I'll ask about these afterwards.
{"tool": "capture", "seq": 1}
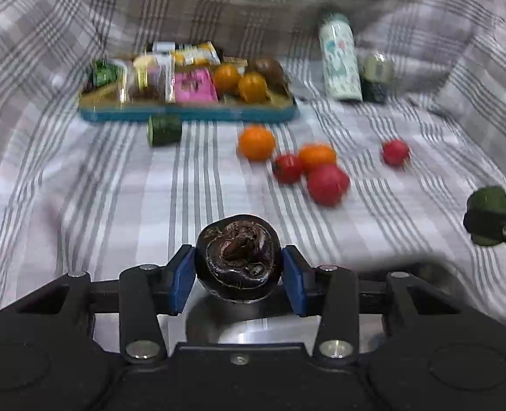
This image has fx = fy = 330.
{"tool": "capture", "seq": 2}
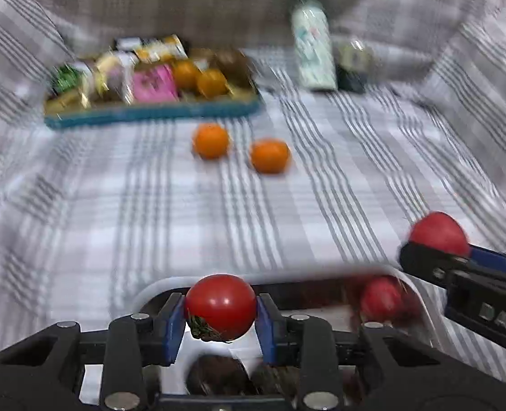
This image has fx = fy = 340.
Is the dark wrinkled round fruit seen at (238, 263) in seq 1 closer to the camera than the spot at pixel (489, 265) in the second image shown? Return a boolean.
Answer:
true
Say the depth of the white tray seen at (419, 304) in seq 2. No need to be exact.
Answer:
270 millimetres
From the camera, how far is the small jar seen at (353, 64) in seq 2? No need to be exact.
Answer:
545 millimetres
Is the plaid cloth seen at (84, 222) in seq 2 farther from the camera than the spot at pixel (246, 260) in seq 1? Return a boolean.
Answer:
true
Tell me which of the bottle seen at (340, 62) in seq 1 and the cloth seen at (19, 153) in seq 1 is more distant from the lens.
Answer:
the bottle
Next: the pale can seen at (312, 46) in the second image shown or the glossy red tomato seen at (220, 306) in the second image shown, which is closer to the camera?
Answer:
the glossy red tomato
